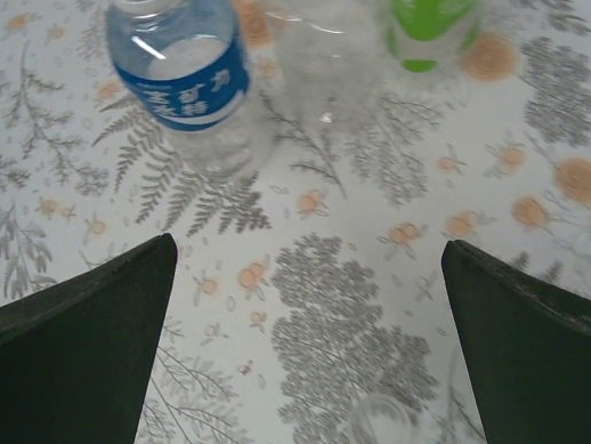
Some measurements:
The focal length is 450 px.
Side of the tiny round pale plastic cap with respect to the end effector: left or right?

Right.

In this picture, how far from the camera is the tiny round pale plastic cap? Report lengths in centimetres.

24.1 cm.

